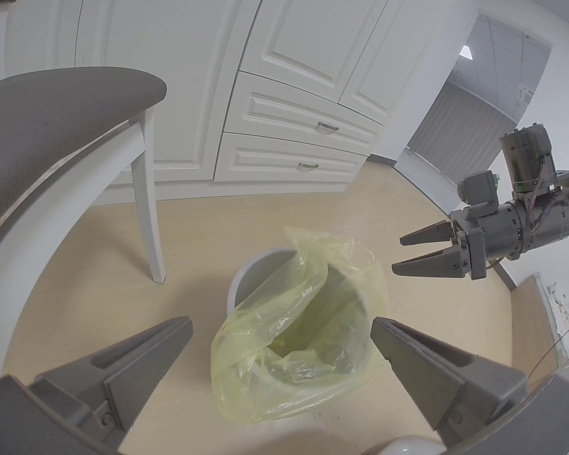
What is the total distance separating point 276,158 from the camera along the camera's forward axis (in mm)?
723

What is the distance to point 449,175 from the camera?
15.137 ft

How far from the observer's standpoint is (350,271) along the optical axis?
330 millimetres

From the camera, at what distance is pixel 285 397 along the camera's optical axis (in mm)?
173

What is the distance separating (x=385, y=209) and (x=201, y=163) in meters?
1.16

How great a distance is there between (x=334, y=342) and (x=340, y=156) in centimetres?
82.9

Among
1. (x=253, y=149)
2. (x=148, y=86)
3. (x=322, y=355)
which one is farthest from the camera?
(x=253, y=149)

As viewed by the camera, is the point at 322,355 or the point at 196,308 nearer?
the point at 322,355

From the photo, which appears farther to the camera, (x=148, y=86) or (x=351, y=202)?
(x=351, y=202)

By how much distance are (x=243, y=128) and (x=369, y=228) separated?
776 mm

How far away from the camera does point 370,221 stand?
104.6 centimetres

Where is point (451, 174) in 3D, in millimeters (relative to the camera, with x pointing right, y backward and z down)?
(4806, -4598, -1497)

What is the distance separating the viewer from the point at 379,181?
1630mm

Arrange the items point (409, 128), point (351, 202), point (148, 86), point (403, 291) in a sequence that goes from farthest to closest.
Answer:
point (409, 128) > point (351, 202) > point (403, 291) > point (148, 86)

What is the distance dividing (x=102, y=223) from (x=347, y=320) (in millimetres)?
686

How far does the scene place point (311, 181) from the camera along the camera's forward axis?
945 millimetres

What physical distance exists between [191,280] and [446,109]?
6756 mm

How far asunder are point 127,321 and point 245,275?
32.8 cm

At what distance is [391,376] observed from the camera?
457 mm

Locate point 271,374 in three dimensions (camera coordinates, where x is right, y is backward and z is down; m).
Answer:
(-0.014, -0.189, 0.162)

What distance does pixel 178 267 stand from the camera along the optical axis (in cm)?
48.5

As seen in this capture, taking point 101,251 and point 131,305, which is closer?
point 131,305

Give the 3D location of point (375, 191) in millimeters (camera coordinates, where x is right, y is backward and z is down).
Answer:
(682, -1405, -269)
